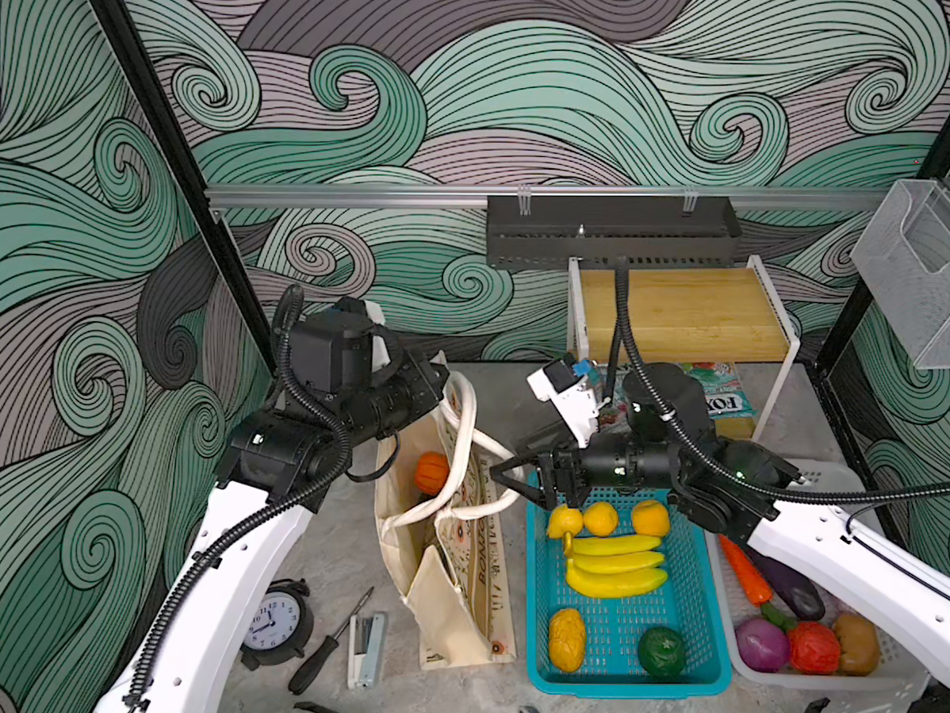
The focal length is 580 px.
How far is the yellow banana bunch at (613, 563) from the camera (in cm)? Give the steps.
Edge pixels: (565, 563), (661, 563)
Actual size ≈ 15.1 cm
Apparent size = 661 - 565 = 96 px
Depth = focal length × actual size / apparent size = 580 × 15.1 / 96 = 91.2 cm
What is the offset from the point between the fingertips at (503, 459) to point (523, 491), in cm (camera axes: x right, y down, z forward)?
2.2, 2.9, -5.0
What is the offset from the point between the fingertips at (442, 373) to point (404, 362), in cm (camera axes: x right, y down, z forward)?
-2.5, -0.4, -10.5
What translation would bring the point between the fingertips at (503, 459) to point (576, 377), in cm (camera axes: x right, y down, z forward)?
7.5, -8.8, -7.2
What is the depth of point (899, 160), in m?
0.940
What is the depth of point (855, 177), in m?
0.960
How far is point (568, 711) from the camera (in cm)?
80.3
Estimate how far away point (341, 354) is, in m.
0.484
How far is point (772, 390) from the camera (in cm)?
83.0
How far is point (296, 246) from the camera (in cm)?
106.0
